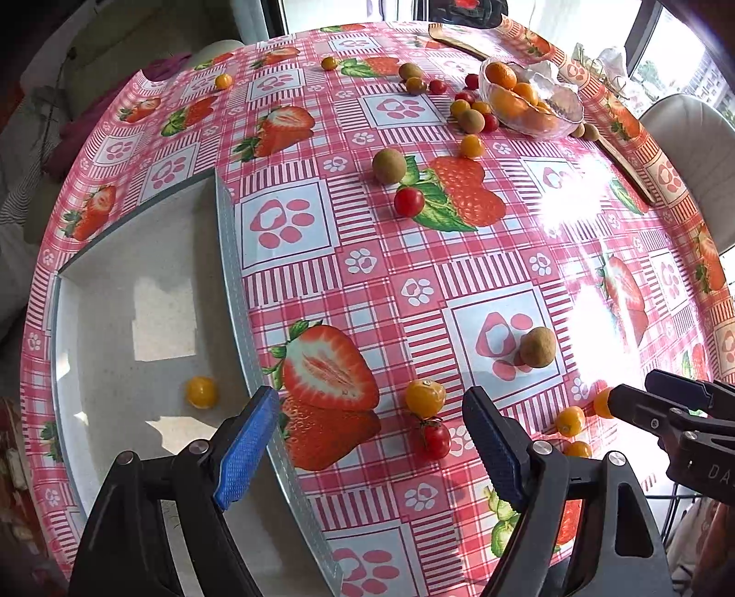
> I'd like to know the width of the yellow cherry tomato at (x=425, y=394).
0.8 in
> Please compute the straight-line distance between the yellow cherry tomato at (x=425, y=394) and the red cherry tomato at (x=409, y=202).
4.7 in
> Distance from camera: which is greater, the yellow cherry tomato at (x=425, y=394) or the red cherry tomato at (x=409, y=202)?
the red cherry tomato
